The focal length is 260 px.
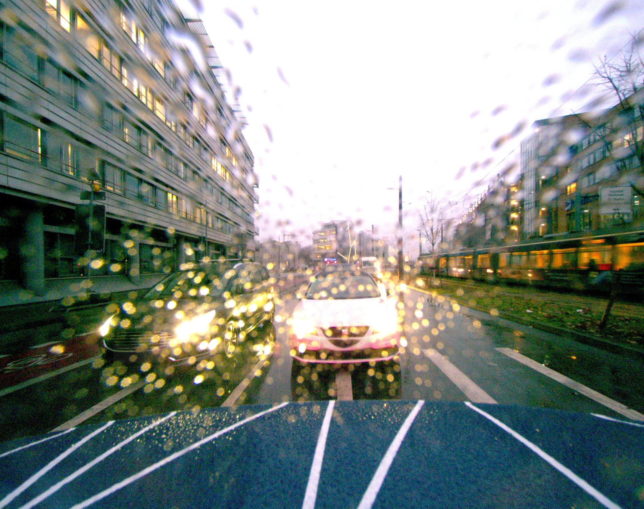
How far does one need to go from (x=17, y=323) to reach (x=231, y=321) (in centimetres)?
921

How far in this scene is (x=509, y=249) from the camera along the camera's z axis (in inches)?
753

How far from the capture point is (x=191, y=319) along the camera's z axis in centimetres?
402

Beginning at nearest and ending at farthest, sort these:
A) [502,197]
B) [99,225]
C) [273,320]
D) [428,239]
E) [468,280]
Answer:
[273,320]
[99,225]
[428,239]
[468,280]
[502,197]

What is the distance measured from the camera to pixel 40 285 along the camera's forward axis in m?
11.6

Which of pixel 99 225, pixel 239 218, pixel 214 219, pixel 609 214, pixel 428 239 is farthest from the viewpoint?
pixel 239 218

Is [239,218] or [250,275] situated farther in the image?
[239,218]

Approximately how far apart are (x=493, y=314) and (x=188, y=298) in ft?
27.1

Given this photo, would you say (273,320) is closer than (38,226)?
Yes

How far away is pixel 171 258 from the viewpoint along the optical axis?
23439 millimetres

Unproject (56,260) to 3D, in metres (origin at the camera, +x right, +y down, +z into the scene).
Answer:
(-12.68, 0.33, 13.20)

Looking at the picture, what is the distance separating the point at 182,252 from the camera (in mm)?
23446

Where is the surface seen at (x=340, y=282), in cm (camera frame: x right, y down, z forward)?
(38, 58, 542)

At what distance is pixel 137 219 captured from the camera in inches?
671

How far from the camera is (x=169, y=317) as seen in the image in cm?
411

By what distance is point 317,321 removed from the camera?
158 inches

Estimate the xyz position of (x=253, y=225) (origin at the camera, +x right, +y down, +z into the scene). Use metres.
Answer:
(-12.14, -5.14, 47.82)

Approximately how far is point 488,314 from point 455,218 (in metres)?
18.5

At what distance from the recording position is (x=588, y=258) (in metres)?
12.8

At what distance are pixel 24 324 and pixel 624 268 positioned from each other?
22930 mm

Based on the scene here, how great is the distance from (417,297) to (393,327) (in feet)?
30.7

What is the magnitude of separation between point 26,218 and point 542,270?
26339 millimetres

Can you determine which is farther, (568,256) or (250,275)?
(568,256)
